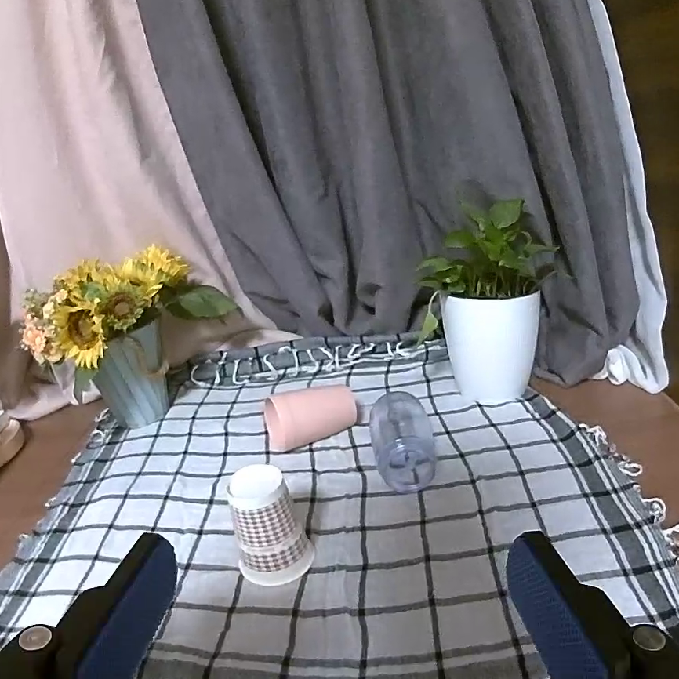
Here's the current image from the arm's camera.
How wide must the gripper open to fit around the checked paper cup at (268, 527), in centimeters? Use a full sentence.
The checked paper cup at (268, 527) is roughly 5.7 centimeters across.

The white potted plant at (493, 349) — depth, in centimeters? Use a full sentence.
The white potted plant at (493, 349) lies at roughly 61.0 centimeters from the camera.

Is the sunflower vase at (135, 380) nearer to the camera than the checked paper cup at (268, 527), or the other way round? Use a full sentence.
In this photo, of the checked paper cup at (268, 527) and the sunflower vase at (135, 380), the one closer to the camera is the checked paper cup.

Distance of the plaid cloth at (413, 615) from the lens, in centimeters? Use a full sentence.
Along the camera's viewing axis, the plaid cloth at (413, 615) is 36.2 centimeters out.

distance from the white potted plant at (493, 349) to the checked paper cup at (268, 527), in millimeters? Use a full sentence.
The actual distance between the white potted plant at (493, 349) and the checked paper cup at (268, 527) is close to 383 millimeters.

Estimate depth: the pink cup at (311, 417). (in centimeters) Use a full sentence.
From the viewpoint of this photo, the pink cup at (311, 417) is 59.9 centimeters away.

